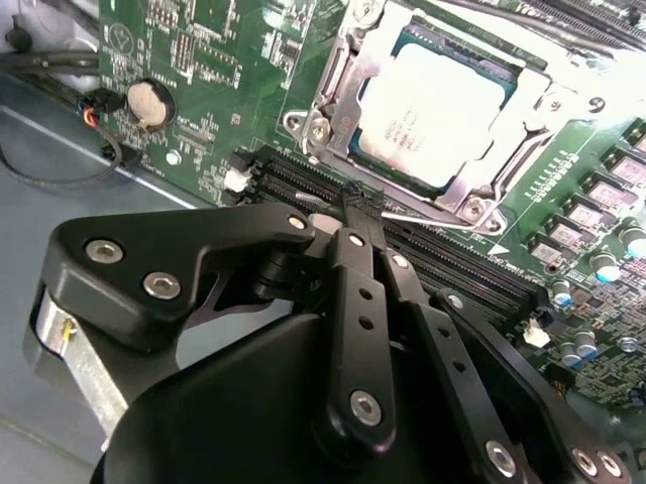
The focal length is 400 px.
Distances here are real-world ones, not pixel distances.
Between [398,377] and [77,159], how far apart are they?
0.196 meters

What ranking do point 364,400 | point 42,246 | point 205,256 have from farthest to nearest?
point 42,246 > point 205,256 > point 364,400

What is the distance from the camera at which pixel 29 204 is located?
0.567 feet

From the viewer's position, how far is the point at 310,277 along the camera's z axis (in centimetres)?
11.3

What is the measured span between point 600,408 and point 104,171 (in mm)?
276

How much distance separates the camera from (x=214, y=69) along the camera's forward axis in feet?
0.548

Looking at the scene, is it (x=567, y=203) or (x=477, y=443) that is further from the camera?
(x=567, y=203)

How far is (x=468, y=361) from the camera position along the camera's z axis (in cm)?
8.6

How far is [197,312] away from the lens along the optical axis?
9.3cm

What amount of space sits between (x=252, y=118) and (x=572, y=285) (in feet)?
0.511

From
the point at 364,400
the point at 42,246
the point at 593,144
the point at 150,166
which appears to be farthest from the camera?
the point at 150,166

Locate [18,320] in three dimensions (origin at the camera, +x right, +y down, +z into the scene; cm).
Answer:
(-10.5, 2.8, 13.8)

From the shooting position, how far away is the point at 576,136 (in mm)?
138

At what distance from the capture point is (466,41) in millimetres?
129

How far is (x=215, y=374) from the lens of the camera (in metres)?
0.065

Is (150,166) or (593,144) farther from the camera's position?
(150,166)

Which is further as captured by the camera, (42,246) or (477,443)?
(42,246)

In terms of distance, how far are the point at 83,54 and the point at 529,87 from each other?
0.659 feet

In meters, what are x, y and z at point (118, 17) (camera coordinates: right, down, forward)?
(-0.086, -0.094, 0.168)

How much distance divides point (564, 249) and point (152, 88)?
0.188 m

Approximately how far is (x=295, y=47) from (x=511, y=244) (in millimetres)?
119

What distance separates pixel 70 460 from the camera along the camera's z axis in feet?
0.379

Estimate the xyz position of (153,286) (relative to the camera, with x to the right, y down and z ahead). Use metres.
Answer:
(-0.029, 0.008, 0.070)
